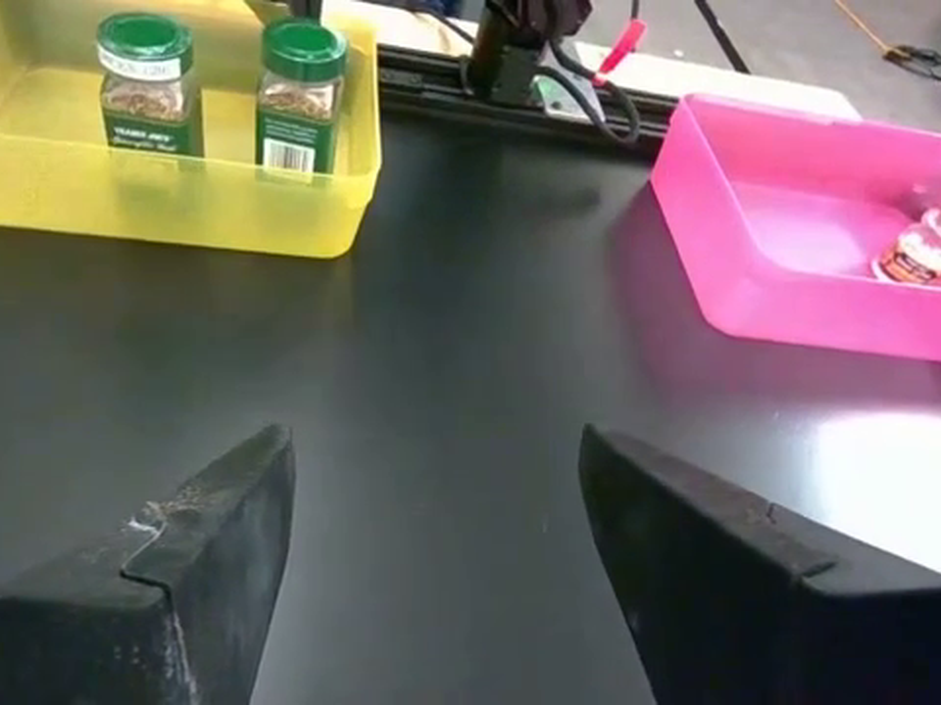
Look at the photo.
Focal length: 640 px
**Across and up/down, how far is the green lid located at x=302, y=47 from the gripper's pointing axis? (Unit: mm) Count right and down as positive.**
-57, -86

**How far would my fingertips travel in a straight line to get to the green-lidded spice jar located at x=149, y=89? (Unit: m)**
0.276

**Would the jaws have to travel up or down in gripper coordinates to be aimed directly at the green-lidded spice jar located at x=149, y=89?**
up

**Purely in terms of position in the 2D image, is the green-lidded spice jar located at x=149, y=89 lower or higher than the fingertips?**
higher

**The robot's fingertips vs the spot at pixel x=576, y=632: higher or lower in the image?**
higher

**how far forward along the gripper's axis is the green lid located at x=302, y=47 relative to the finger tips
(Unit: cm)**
26.2

